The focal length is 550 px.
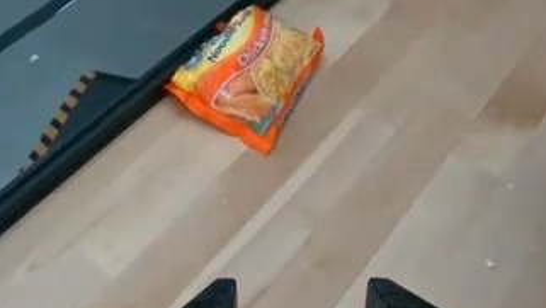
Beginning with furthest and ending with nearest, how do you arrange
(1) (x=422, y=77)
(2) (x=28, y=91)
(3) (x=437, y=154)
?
1. (2) (x=28, y=91)
2. (1) (x=422, y=77)
3. (3) (x=437, y=154)

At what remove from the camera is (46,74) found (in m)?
1.731

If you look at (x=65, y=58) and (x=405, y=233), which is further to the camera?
(x=65, y=58)

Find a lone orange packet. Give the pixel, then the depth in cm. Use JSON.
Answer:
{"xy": [247, 75], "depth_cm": 48.8}

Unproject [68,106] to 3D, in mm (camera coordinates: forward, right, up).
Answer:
(1643, -614, 141)

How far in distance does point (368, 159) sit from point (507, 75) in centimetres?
17.7

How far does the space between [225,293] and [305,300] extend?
30.9 cm

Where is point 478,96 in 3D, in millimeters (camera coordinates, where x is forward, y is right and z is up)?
(527, 191, 53)

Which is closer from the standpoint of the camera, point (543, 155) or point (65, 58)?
point (543, 155)

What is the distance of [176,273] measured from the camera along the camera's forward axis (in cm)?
40.3

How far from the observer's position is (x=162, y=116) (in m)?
0.500

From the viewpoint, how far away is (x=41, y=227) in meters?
0.424

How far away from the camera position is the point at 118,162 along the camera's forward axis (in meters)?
0.466

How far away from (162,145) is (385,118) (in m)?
0.200

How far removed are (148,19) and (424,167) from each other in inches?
62.69

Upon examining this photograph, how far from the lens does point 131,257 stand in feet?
1.346

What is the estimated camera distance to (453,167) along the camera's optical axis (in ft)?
1.550

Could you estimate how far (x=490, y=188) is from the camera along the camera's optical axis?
1.510 feet
